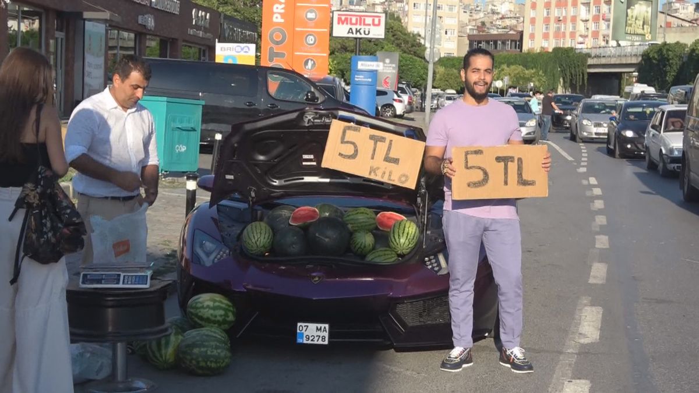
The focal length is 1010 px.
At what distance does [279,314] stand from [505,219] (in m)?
1.49

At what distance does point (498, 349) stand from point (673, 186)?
13.8 metres

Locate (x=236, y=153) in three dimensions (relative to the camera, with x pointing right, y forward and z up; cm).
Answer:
(-79, 707, 30)

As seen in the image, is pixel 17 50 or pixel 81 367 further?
pixel 81 367

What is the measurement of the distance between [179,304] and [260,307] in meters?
0.98

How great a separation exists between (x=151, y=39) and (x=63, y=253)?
1406 inches

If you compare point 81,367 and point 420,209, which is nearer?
point 81,367

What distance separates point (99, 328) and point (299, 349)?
184 cm

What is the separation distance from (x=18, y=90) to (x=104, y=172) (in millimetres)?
1305

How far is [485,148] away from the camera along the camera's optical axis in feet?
19.4

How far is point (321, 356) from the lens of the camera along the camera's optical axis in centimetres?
648

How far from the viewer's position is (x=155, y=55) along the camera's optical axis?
4122 centimetres

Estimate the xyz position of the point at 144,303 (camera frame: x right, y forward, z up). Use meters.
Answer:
(-1.05, 5.15, -0.55)

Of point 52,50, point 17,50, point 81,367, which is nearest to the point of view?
point 17,50

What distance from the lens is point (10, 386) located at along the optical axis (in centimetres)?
480

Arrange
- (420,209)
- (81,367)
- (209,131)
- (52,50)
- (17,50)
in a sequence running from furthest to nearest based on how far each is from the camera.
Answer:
1. (52,50)
2. (209,131)
3. (420,209)
4. (81,367)
5. (17,50)

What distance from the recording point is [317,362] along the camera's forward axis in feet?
20.8

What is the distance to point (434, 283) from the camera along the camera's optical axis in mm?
6254

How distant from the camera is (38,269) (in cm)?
464

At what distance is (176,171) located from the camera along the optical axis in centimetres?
1588

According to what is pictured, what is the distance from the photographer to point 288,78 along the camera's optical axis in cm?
2150

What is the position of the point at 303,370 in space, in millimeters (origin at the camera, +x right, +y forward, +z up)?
(-280, 6152, -1061)
